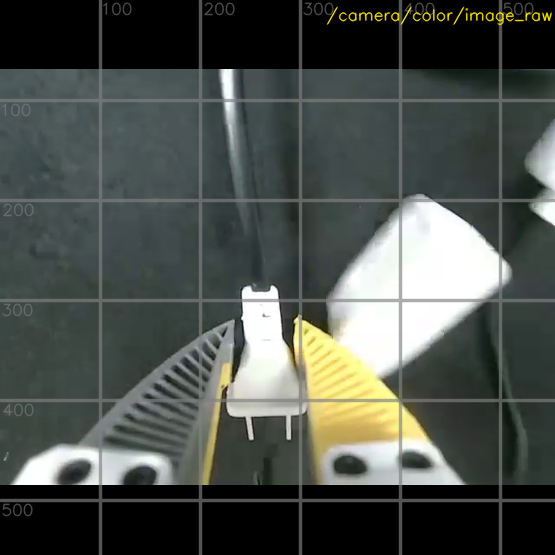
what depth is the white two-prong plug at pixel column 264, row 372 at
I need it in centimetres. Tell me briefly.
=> Looks like 12 cm.
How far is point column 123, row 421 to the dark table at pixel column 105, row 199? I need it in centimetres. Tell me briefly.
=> That's roughly 7 cm.
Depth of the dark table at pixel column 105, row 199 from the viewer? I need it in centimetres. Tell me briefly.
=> The camera is 12 cm from the dark table at pixel column 105, row 199.
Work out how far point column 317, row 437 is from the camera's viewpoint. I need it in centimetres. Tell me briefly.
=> That's 8 cm.
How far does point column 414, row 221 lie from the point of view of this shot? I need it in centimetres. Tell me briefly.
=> Maybe 11 cm.
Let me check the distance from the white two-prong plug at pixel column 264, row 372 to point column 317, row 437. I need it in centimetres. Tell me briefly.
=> approx 4 cm
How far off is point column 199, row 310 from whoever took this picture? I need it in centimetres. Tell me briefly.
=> The depth is 14 cm.
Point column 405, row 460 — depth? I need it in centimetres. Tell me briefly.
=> 8 cm from the camera.
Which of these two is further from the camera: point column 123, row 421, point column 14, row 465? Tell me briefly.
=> Point column 14, row 465 is more distant.
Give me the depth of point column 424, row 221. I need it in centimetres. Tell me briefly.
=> About 11 cm.
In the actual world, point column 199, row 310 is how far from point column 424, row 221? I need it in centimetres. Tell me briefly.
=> 8 cm or so.
